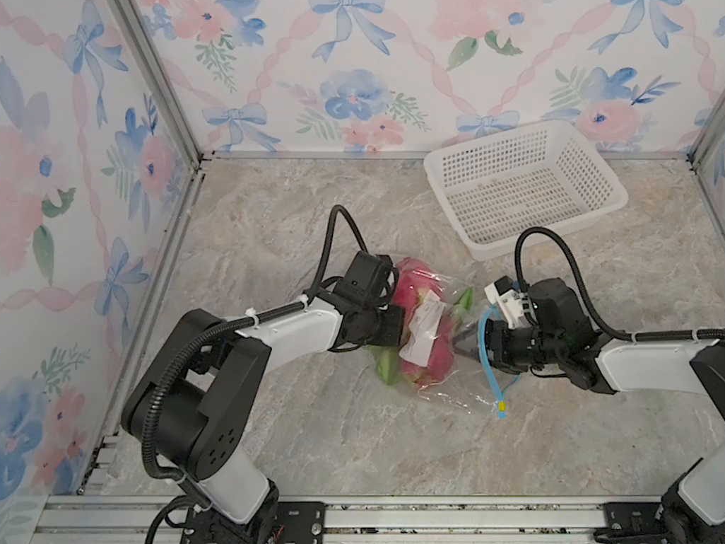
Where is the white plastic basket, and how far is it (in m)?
(514, 191), 1.156 m
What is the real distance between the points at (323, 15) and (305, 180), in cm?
36.0
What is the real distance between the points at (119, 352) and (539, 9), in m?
1.004
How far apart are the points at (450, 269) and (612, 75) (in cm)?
53.3
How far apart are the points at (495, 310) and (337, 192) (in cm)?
47.9
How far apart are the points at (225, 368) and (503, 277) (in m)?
0.509
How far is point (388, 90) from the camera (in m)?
1.132
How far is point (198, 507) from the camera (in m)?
0.577
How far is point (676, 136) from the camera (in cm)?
123.3
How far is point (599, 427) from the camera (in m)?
0.851
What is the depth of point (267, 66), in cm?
108.4
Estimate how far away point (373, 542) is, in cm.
74.8
